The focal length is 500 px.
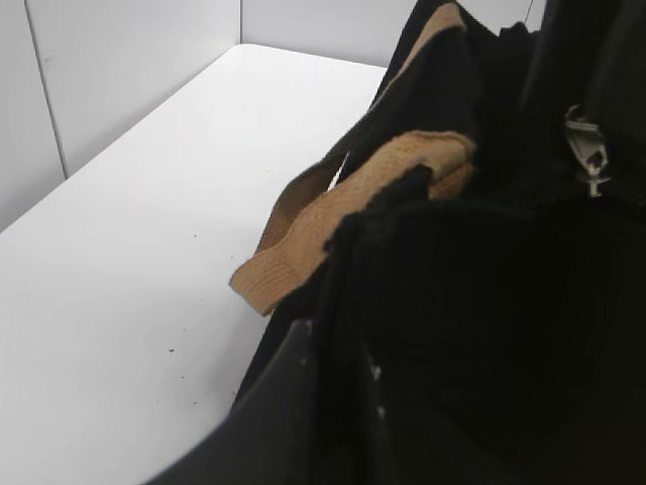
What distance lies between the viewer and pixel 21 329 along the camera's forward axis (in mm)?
258

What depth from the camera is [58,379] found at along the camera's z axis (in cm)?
23.7

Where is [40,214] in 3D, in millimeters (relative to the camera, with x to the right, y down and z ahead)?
(-193, -8, 342)

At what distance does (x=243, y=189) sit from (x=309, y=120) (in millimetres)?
156

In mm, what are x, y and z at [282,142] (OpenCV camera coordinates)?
(-39, -79, 471)

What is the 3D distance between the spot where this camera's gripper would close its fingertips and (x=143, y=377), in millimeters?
160

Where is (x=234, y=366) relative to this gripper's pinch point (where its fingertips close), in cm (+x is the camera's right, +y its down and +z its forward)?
(-4.8, 4.0, 13.6)

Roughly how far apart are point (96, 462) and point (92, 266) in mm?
131

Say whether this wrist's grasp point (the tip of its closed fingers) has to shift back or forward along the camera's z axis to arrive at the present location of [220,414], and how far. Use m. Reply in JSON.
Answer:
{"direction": "forward", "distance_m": 0.113}

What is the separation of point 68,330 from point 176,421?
0.271 ft

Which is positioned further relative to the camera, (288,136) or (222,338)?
(288,136)

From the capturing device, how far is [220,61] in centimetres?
65.1

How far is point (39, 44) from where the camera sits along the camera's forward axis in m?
0.344

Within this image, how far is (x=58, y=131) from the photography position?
0.378 m

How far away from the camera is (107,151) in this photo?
16.73 inches

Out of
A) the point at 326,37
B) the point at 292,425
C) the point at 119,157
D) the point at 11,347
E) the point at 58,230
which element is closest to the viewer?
the point at 292,425

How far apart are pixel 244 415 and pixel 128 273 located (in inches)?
9.78

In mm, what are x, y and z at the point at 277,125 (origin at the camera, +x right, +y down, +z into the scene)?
(-46, -101, 501)

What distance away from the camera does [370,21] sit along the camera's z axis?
0.674 meters

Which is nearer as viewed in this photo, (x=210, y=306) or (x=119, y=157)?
(x=210, y=306)

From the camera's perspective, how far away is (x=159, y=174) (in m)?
0.402

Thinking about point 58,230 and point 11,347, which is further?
point 58,230

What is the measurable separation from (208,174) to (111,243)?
4.30 inches

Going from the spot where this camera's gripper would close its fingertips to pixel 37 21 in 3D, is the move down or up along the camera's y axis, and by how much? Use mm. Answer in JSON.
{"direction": "up", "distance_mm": 170}

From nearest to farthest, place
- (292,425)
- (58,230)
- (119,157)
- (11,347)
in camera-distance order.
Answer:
(292,425)
(11,347)
(58,230)
(119,157)

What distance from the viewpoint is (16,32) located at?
32.2 centimetres

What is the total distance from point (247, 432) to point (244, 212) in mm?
304
